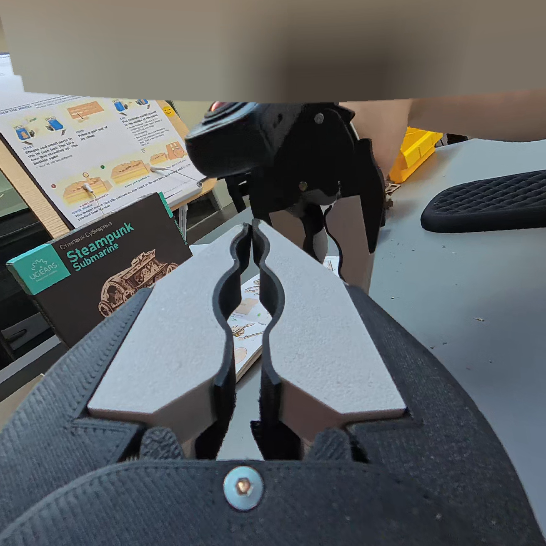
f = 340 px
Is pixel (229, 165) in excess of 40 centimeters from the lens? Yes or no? no
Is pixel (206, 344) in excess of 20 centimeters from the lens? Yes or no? no
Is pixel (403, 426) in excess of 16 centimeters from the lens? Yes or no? no
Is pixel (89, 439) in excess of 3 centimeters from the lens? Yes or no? yes
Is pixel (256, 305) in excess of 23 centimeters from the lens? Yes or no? yes
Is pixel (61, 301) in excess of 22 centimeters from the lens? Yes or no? yes
